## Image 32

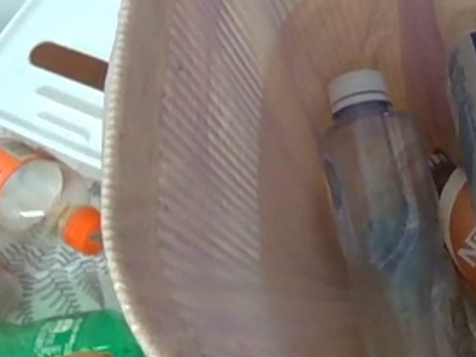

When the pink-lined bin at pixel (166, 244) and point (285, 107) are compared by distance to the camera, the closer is the pink-lined bin at pixel (166, 244).
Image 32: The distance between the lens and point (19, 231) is 53.3cm.
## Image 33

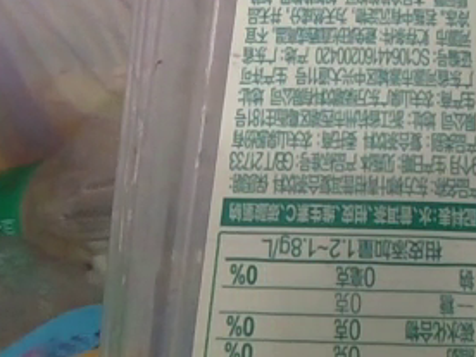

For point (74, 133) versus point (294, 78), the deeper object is point (74, 133).
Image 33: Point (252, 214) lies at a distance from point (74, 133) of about 15.2cm.
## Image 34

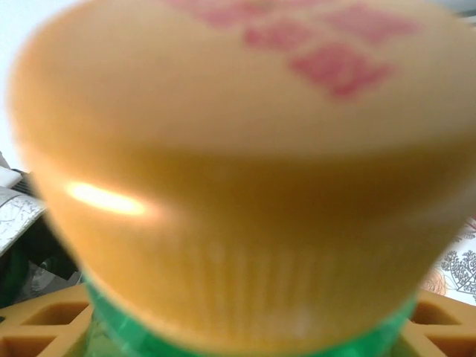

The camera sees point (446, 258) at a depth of 31.5cm.
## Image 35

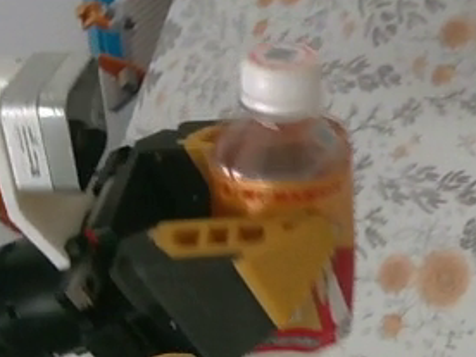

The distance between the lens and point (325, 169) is 25.2cm.
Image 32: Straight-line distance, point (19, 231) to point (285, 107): 28.5cm.
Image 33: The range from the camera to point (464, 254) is 6.9cm.
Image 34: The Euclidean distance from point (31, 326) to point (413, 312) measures 8.9cm.
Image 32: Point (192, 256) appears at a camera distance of 21.0cm.
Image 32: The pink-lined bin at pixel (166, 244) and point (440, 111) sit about 26.1cm from each other.
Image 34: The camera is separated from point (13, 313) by 6.6cm.
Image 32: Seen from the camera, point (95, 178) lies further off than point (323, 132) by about 12.2cm.
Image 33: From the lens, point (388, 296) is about 6.9cm away.
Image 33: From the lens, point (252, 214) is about 7.4cm away.
